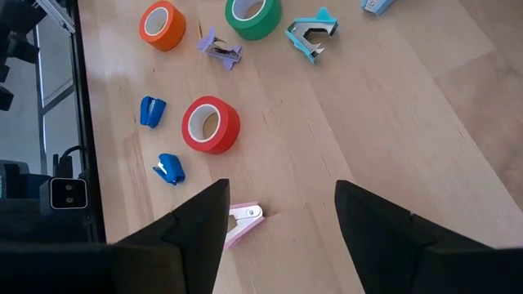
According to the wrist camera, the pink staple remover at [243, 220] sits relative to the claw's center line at ten centimetres down.
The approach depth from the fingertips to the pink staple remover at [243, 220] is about twelve centimetres.
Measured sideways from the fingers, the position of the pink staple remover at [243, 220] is three centimetres to the left.
